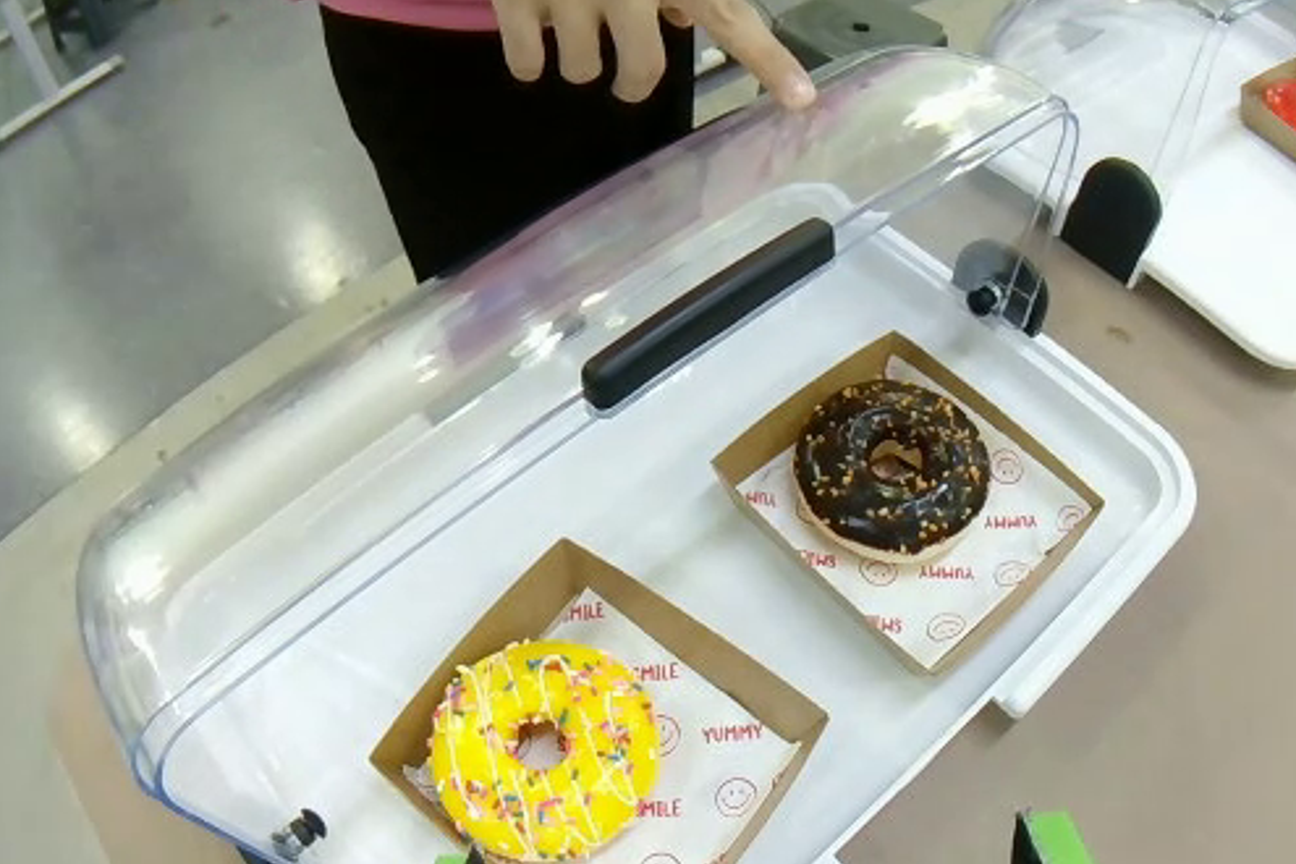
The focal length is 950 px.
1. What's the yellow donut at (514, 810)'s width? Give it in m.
0.092 m
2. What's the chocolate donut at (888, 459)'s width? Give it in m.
0.091 m
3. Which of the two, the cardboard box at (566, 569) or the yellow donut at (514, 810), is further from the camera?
the cardboard box
